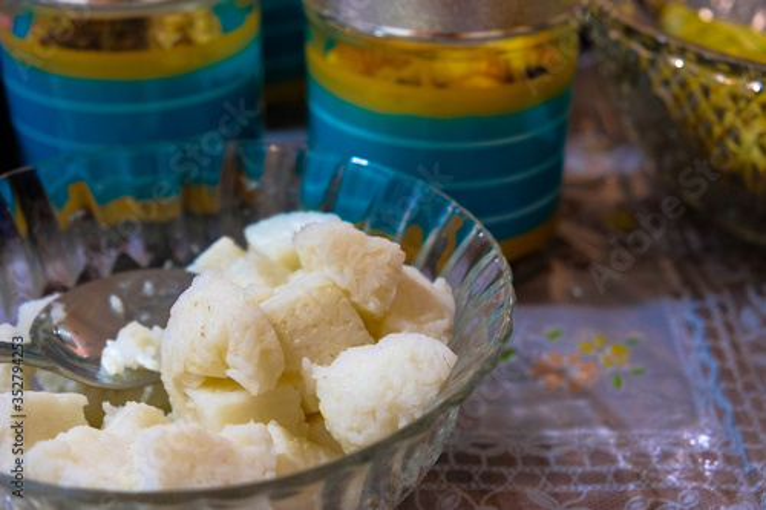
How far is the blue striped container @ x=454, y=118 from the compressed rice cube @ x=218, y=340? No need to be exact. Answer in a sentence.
The distance separating the blue striped container @ x=454, y=118 and the compressed rice cube @ x=218, y=340 is roughly 6 inches.
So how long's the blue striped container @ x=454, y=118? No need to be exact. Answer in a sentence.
At its longest, the blue striped container @ x=454, y=118 measures roughly 4 inches.
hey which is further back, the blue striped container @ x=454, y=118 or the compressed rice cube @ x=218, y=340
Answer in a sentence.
Of the blue striped container @ x=454, y=118 and the compressed rice cube @ x=218, y=340, the more remote from the camera is the blue striped container.
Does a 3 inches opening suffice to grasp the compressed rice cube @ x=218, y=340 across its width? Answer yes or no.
yes
